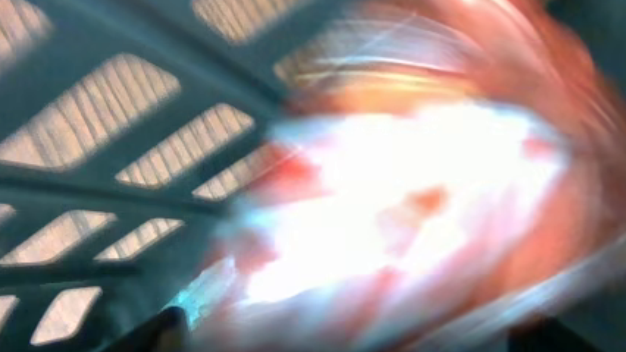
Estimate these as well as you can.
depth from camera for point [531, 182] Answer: Approximately 7.8 cm
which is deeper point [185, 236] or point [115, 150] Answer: Point [185, 236]
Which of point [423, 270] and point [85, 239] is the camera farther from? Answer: Point [85, 239]
